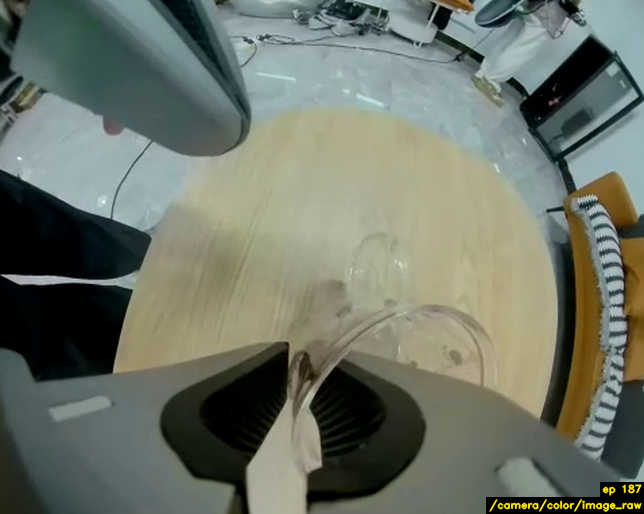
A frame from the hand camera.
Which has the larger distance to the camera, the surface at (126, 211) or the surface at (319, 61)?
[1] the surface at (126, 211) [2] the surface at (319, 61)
2
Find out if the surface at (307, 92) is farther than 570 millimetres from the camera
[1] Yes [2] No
1
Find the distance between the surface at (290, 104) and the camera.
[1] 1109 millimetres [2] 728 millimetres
2
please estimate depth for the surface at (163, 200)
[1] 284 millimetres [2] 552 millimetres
2
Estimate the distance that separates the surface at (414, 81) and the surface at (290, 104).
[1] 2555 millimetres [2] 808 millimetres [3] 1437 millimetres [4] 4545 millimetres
2
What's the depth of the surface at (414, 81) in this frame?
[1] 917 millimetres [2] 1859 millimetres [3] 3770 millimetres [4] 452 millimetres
1
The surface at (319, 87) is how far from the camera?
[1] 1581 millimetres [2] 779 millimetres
2
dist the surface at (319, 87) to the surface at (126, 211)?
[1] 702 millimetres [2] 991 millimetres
2
